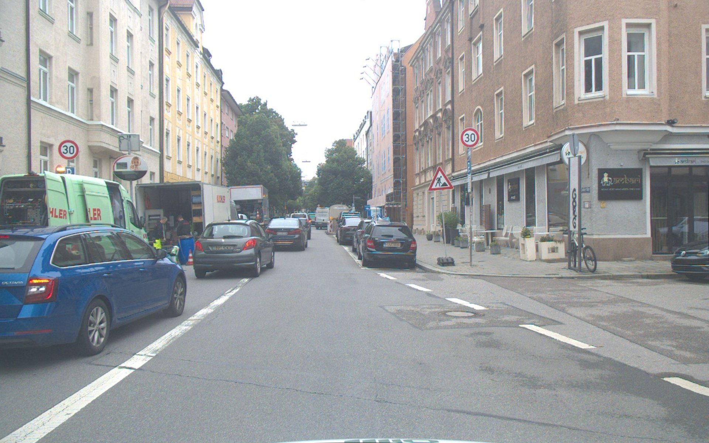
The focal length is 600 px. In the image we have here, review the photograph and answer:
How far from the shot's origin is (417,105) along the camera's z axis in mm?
48461

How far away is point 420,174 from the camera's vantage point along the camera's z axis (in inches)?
1876

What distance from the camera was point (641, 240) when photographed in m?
18.1

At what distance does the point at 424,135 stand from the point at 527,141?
69.2 feet

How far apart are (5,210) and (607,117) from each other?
16.2m

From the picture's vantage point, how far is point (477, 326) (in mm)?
8528

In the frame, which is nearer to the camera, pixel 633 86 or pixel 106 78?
pixel 633 86

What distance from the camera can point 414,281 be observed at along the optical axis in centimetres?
1479

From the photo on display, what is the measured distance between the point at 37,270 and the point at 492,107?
25.0m

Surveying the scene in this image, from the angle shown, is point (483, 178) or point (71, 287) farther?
point (483, 178)

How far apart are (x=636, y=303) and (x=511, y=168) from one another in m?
14.6

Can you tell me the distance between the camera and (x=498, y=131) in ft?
90.7

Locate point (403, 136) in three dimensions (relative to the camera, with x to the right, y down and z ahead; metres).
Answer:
(4.15, -7.50, 57.88)

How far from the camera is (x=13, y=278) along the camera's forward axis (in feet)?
19.1

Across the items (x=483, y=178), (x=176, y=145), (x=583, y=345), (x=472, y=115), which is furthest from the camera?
(x=176, y=145)

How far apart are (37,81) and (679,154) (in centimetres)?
2350

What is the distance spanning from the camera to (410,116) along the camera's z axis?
5447 centimetres

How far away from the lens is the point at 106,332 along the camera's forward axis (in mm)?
6756

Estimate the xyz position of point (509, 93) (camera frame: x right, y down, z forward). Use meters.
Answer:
(6.43, -5.11, 25.73)

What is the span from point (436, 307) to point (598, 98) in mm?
10798

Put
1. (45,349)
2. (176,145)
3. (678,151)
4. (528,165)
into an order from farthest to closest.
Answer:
(176,145), (528,165), (678,151), (45,349)

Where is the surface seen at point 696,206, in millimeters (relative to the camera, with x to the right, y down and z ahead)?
(10625, -348, 18862)

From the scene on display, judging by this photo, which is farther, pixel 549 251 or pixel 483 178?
pixel 483 178
